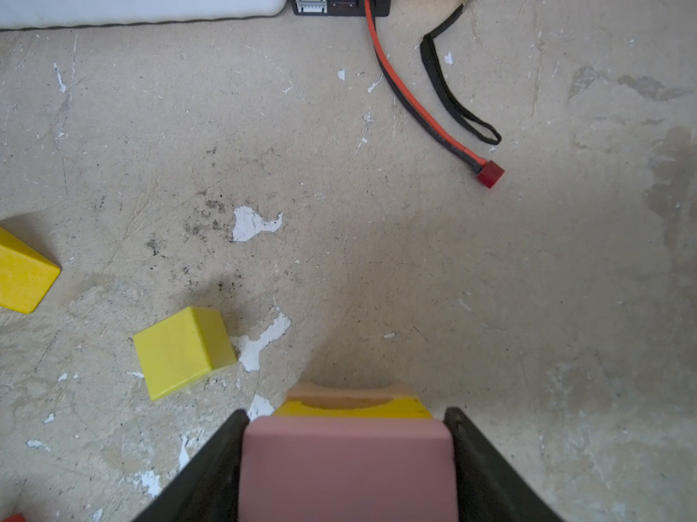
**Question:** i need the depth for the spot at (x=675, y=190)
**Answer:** approx. 0.174 m

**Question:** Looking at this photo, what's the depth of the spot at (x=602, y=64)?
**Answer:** approx. 0.192 m

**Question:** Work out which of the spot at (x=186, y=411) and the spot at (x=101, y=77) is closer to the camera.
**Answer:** the spot at (x=186, y=411)

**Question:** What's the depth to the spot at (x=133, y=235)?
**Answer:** approx. 0.177 m

